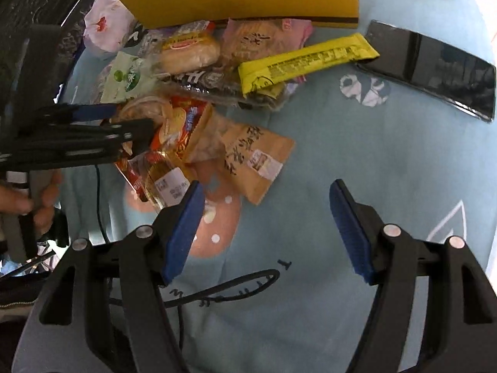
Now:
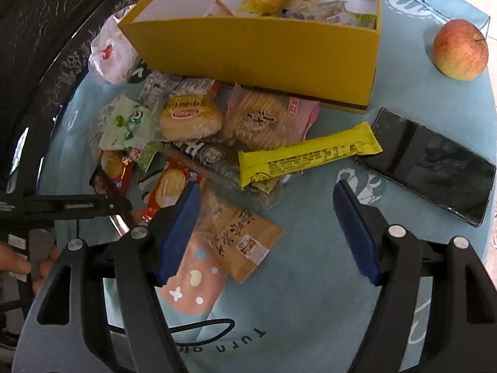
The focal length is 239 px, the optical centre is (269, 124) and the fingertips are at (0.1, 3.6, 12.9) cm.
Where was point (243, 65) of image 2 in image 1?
out of view
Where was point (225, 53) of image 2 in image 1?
out of view
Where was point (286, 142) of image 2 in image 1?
[284, 53]
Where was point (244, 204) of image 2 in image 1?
[251, 121]
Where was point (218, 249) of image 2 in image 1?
[229, 168]
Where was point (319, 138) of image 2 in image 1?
[315, 45]
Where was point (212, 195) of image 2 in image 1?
[217, 118]
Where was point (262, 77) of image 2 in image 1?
[253, 6]
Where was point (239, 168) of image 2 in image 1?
[240, 80]
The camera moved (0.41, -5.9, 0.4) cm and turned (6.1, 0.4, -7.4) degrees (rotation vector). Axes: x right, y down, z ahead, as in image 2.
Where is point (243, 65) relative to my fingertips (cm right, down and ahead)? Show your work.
In image 1: out of view, so can't triangulate
Depth by eye ≈ 25.2 cm
Right of the camera = (x - centre x) × depth / focal length = (243 - 269) × 25.2 / 239 = -2.7 cm
Down from the camera = (y - centre y) × depth / focal length = (65 - 124) × 25.2 / 239 = -6.2 cm
Offset = (right, down, depth) - fingertips = (-2.7, -6.2, 25.2) - (0.1, 3.6, 12.9) = (-2.8, -9.8, 12.3) cm
Between the fingers? no
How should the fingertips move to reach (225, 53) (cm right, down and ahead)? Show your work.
In image 1: out of view, so can't triangulate
Depth by eye ≈ 24.3 cm
Right of the camera ≈ -4.6 cm
Down from the camera ≈ -7.5 cm
Offset = (right, down, depth) - fingertips = (-4.6, -7.5, 24.3) - (0.1, 3.6, 12.9) = (-4.7, -11.1, 11.4) cm
Between the fingers? no
